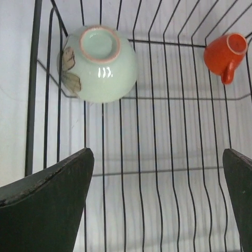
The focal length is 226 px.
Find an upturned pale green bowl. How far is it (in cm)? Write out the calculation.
Position in the image: (98, 65)
Edges: (94, 24), (99, 103)
Apparent size = √((99 − 94)² + (103 − 24)²) = 79 px
Physical size ≈ 10.3 cm
Depth = focal length × physical size / apparent size = 226 × 10.3 / 79 = 29.5 cm
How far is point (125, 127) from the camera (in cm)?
36.5
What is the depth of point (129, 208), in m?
0.35
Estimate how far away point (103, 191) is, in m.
0.34
